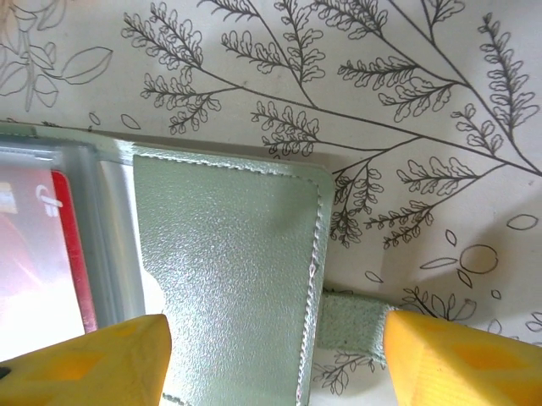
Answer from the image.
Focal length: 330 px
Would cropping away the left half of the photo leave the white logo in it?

no

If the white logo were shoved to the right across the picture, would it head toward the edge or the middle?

the middle

